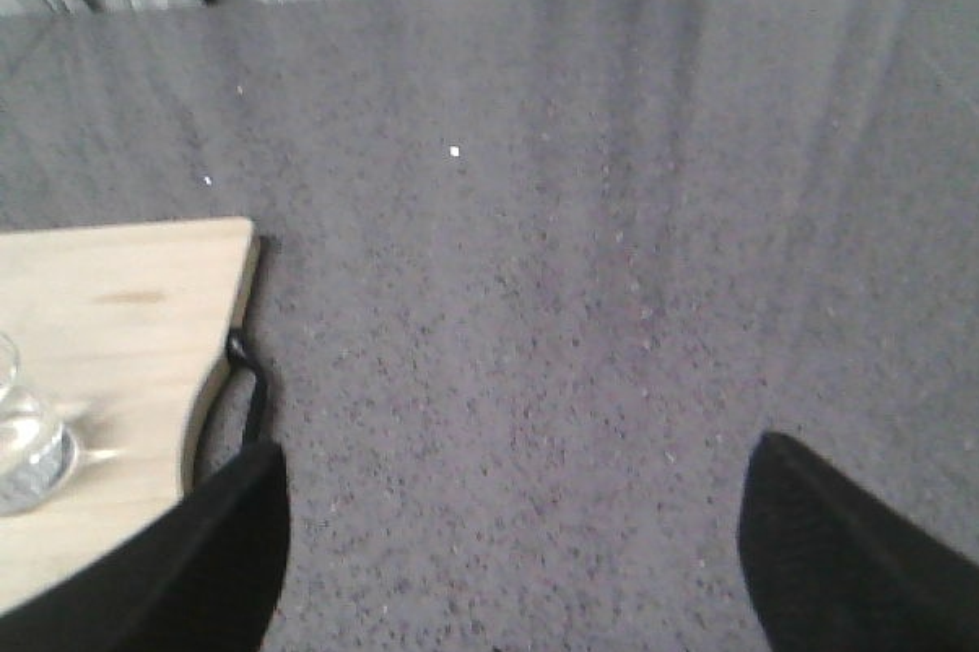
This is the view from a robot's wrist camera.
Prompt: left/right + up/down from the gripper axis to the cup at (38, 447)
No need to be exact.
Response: Move 7 inches to the left and 4 inches down.

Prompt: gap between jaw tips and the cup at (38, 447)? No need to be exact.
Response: About 11 inches straight-line.

